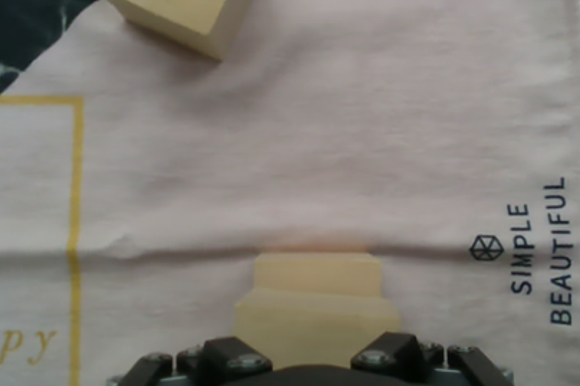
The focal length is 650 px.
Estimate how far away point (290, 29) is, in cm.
37.3
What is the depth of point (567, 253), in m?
0.362
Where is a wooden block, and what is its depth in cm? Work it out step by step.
Location: (342, 274)
Endpoints: (254, 274), (381, 274)
Size in the image = 381 - 254 = 127 px
True size ~ 6.2 cm
Distance from the camera = focal length * true size / size in the image = 650 * 6.2 / 127 = 31.7 cm
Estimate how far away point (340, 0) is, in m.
0.376
